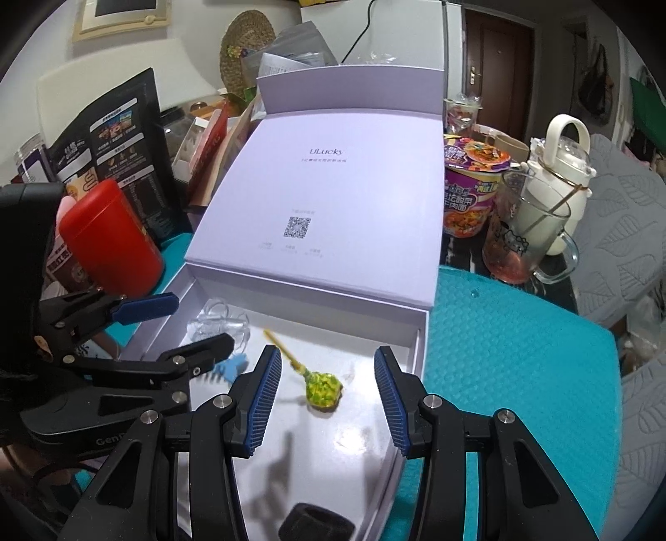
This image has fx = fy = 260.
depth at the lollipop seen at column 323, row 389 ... 168 mm.
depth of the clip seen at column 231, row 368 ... 194 mm.
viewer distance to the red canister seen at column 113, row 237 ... 213 mm.
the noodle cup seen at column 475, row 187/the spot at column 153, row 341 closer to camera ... The spot at column 153, row 341.
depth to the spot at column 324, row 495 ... 134 mm.
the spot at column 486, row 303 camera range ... 211 mm.
